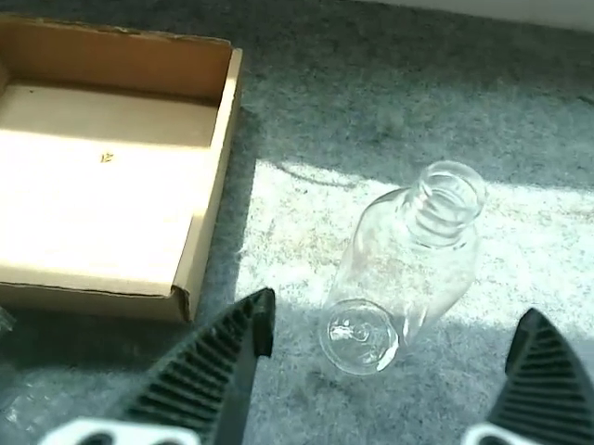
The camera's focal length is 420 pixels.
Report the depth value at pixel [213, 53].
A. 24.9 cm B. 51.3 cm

A

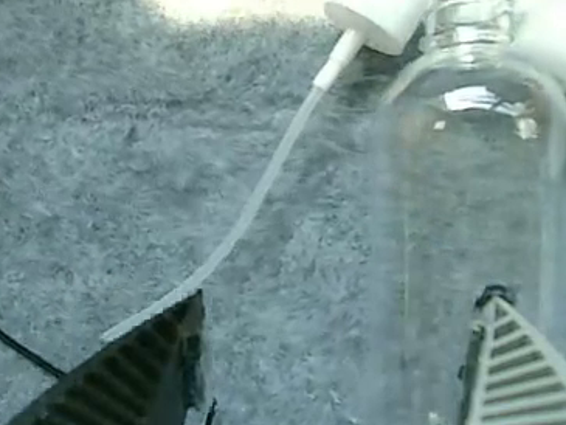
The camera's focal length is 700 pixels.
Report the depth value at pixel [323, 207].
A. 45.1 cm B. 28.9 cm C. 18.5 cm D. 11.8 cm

C

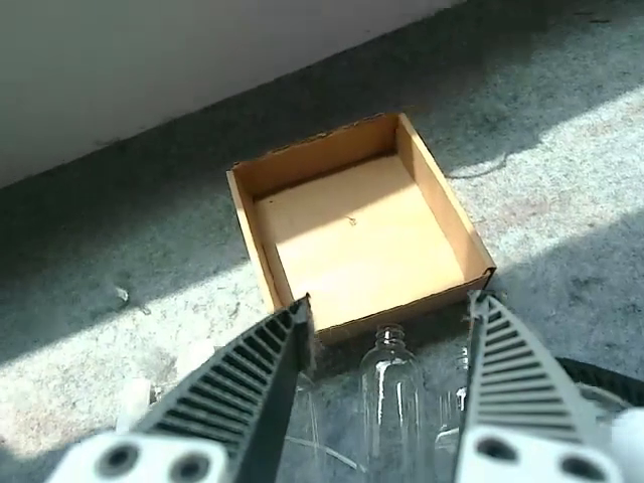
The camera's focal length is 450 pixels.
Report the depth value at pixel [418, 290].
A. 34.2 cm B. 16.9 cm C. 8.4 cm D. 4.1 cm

A

